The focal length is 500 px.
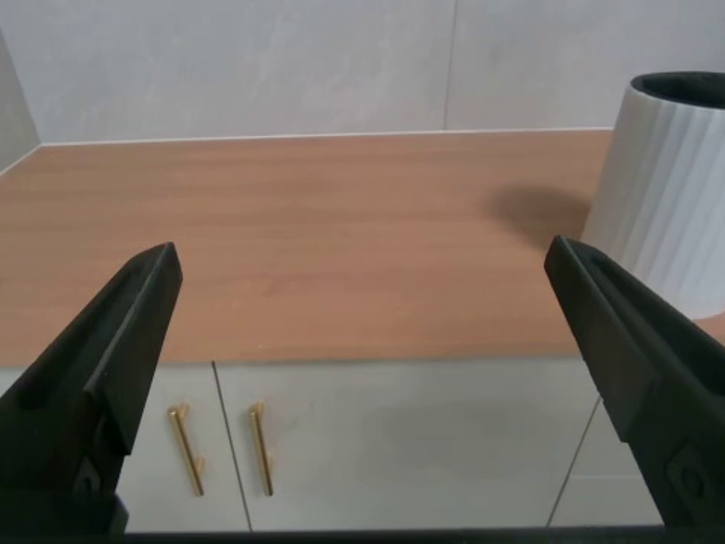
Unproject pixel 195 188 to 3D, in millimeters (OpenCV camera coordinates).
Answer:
(-258, -129, 739)

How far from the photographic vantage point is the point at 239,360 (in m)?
0.444

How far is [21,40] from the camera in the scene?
2.606ft

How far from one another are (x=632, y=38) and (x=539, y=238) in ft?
1.805

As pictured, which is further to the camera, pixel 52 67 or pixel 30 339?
pixel 52 67

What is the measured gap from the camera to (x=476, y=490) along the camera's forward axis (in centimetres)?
62.6

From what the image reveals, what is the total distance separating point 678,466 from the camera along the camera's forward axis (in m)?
0.085

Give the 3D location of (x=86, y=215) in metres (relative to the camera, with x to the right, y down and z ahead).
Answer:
(-0.384, -0.079, 0.656)

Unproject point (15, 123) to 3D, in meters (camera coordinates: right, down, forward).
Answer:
(-0.613, -0.264, 0.821)

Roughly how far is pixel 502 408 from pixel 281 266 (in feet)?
0.936

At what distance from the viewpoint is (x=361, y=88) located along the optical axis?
0.910 m

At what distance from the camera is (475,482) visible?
61.6cm

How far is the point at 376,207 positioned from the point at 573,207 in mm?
273

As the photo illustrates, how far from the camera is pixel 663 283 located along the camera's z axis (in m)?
0.481

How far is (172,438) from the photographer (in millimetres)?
515

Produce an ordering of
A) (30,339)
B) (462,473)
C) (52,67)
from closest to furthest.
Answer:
(30,339)
(462,473)
(52,67)

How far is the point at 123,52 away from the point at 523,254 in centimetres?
74.3

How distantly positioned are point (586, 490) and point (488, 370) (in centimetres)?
29.9

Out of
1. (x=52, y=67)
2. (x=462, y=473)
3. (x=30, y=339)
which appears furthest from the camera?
(x=52, y=67)

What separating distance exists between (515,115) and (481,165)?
213 mm

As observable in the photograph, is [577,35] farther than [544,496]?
Yes

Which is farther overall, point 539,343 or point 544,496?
point 544,496

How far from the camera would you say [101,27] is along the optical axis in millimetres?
801
